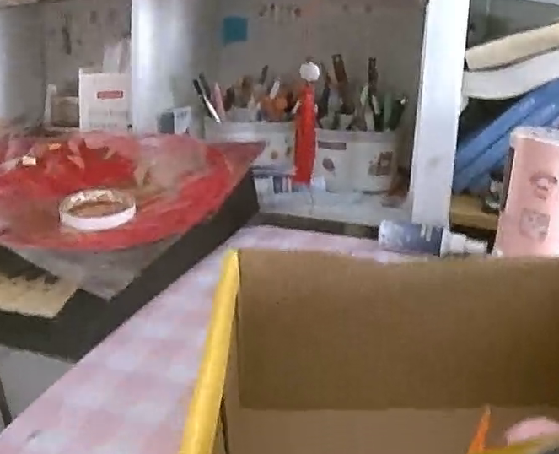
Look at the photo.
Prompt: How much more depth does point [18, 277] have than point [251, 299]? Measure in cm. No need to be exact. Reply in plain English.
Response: Relative to point [251, 299], point [18, 277] is further back by 21 centimeters.

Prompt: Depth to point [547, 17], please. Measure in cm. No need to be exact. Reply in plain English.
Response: In this image, the depth of point [547, 17] is roughly 77 centimeters.

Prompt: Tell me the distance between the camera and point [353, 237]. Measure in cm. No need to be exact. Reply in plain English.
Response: The camera's distance to point [353, 237] comes out to 72 centimeters.

